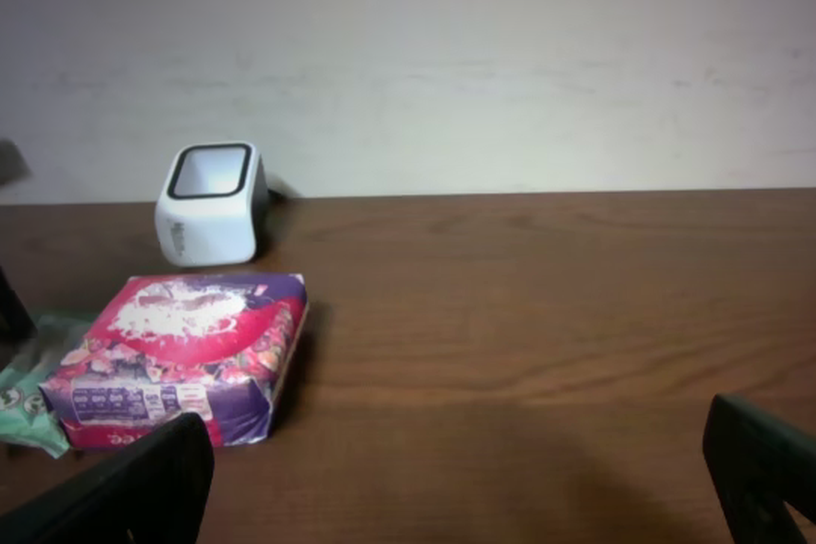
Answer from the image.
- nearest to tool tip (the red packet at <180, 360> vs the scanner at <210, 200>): the red packet
